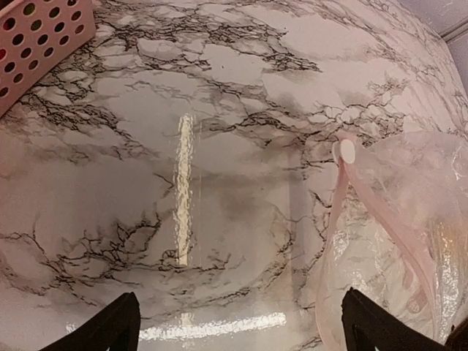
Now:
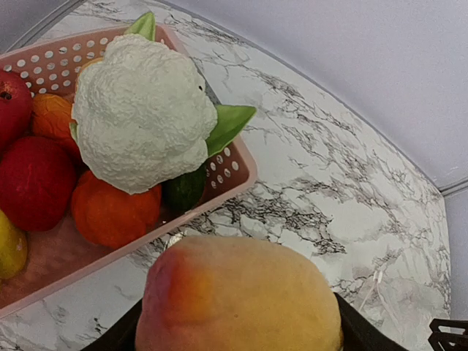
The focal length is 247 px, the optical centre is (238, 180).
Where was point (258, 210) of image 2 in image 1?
[163, 30]
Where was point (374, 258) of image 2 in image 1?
[369, 83]
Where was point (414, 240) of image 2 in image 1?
[420, 74]
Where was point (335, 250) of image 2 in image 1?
[301, 67]
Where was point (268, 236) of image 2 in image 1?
[182, 54]
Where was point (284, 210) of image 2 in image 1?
[205, 25]
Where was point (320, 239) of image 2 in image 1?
[272, 53]
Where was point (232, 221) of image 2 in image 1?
[127, 48]
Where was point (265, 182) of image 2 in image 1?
[172, 2]
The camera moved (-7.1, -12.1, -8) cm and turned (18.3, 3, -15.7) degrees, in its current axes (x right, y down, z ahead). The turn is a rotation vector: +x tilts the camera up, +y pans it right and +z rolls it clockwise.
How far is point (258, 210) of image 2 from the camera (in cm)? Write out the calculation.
In image 1: (163, 30)
Lens distortion: too large to triangulate
Depth ≈ 29.8 cm
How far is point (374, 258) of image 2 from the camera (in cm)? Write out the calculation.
In image 1: (369, 83)
Lens distortion: too large to triangulate
Depth ≈ 36.9 cm
